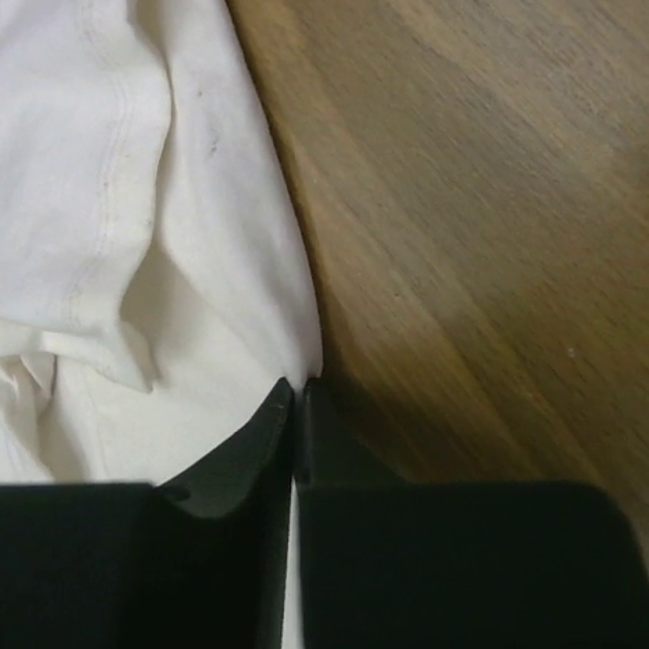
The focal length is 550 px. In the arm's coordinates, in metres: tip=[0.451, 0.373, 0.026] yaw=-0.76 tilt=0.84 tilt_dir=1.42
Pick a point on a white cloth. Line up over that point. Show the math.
White cloth: pixel (89, 258)
Where the gripper would land: (306, 386)
Offset right in the image: about -0.063 m
Offset up in the image: about 0.035 m
Image right, in the arm's axes = (cos(yaw), sin(yaw)) = (cos(-0.76), sin(-0.76)) = (0.725, -0.689)
Image up, in the arm's axes = (-sin(yaw), cos(yaw)) = (0.689, 0.725)
Move = offset right * image right + offset up * image up = -0.063 * (0.725, -0.689) + 0.035 * (0.689, 0.725) = (-0.022, 0.069) m
New position = tip + move = (0.451, 0.373) + (-0.022, 0.069) = (0.429, 0.442) m
Distance to move = sqrt((-0.022)^2 + 0.069^2) = 0.072 m
Lined up already (within 0.02 m)? 0.072 >= 0.02, so no
